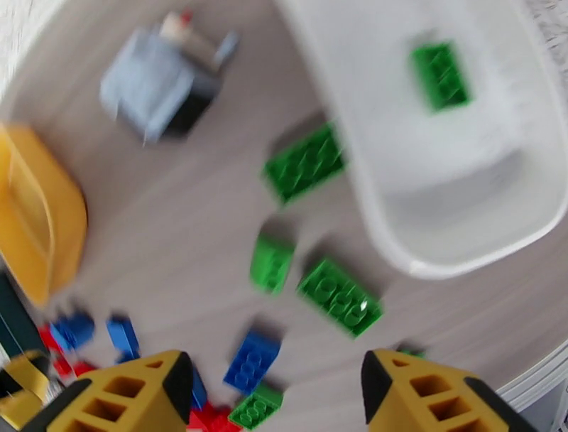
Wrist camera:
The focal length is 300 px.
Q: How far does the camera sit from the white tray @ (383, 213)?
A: Somewhere near 0.148 m.
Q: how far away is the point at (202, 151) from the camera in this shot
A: The depth is 0.230 m.
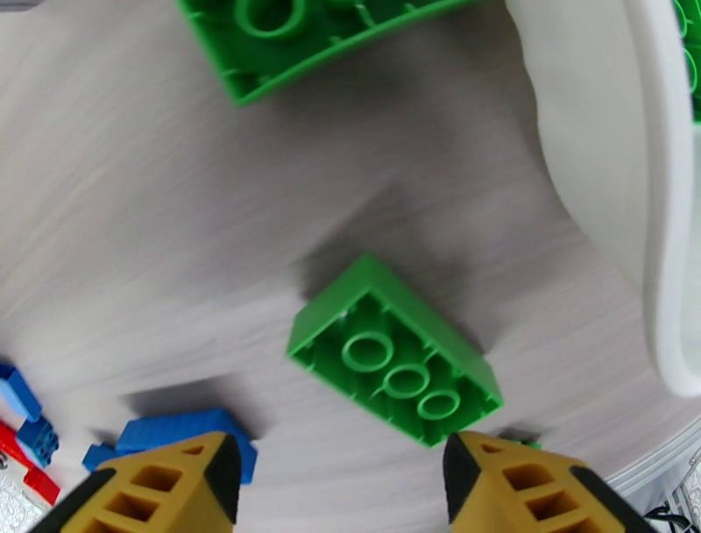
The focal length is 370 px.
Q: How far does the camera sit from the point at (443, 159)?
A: Somewhere near 0.089 m.
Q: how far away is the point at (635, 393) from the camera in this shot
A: The depth is 0.135 m.
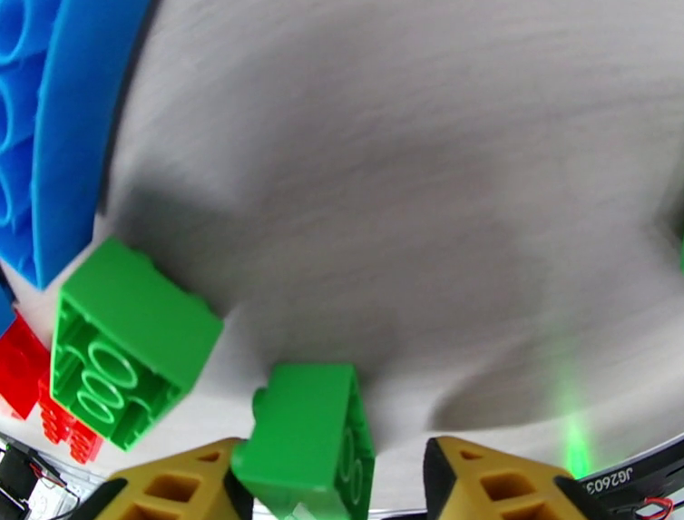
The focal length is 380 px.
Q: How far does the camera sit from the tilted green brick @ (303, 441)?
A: Somewhere near 0.066 m.
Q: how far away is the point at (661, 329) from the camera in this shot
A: The depth is 0.065 m.
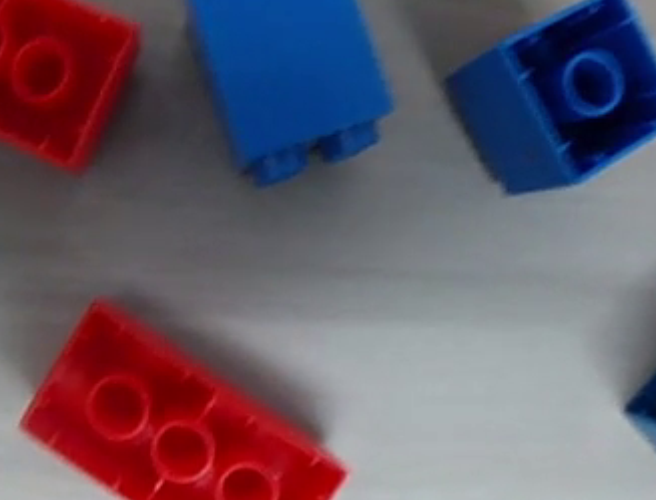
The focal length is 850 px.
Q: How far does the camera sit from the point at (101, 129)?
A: Somewhere near 0.185 m.
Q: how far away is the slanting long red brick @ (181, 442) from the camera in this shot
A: The depth is 0.171 m.
